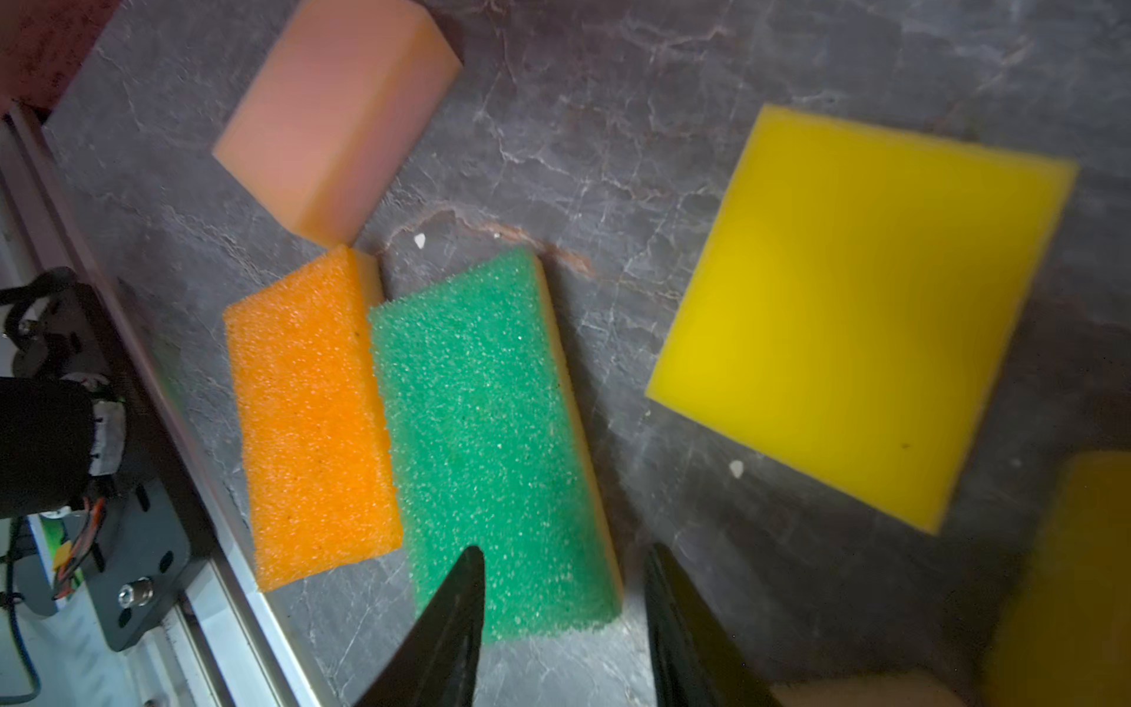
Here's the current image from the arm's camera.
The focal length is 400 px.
[request] Up or down in the image: which way must the green sponge at pixel <492, 467> move to reach the smooth yellow sponge at pixel <834, 347>?
[reply] Up
[request] Find the smooth yellow sponge at pixel <834, 347> in the image. Is the green sponge at pixel <492, 467> to the right or left of it?
[reply] Left
[request] Is the 10 centimeters finger gap wide enough to fit the green sponge at pixel <492, 467>? Return a boolean.
[reply] True
